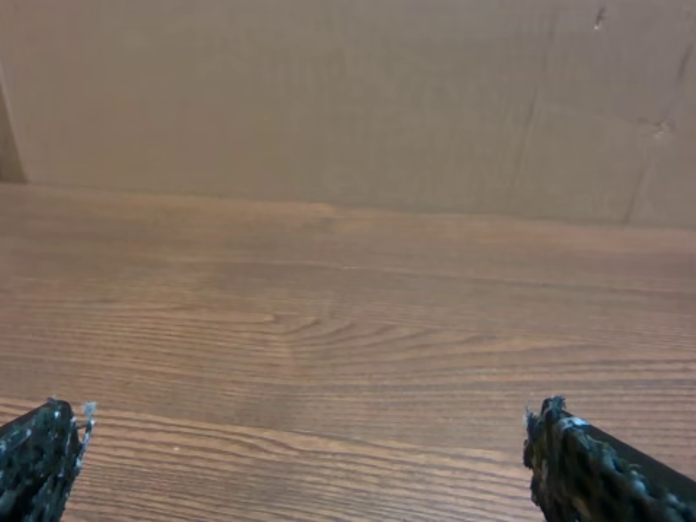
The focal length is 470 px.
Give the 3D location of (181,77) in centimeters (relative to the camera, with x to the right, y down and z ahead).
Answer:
(-20.5, -22.7, 56.6)

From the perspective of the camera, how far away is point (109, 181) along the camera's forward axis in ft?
2.096

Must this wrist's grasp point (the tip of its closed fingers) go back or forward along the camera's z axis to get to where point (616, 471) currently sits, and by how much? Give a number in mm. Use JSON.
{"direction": "back", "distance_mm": 20}

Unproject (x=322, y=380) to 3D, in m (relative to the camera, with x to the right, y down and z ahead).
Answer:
(-0.019, 0.087, 0.344)

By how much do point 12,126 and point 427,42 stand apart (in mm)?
559

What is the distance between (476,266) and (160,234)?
0.353 meters

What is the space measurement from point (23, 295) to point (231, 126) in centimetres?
30.9

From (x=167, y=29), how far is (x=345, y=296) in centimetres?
38.7

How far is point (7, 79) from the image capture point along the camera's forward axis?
58.1 centimetres

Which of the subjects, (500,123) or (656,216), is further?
(656,216)

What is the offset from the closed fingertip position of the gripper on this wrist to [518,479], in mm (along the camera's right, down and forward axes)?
(108, 95, 189)

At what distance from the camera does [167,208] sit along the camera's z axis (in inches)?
23.35

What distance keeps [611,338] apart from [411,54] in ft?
1.177

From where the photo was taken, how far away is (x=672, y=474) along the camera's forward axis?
70 mm

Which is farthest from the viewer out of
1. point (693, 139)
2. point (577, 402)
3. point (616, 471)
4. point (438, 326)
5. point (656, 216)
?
point (656, 216)

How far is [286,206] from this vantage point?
61.3cm

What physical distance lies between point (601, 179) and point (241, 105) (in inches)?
17.71

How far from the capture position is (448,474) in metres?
0.283

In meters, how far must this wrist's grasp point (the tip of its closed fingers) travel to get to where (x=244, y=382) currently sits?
0.257

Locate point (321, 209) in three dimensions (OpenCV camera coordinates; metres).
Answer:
(-0.036, -0.067, 0.613)

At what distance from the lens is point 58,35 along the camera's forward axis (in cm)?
55.2

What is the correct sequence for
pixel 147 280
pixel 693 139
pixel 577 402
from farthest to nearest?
pixel 693 139 > pixel 147 280 > pixel 577 402

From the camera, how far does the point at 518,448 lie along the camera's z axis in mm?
304

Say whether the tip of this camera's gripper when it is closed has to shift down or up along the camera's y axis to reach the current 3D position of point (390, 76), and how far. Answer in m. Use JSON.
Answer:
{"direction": "up", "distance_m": 0.249}

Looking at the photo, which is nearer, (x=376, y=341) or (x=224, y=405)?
(x=224, y=405)

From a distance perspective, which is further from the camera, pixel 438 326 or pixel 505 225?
pixel 505 225

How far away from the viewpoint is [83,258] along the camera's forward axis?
474 millimetres
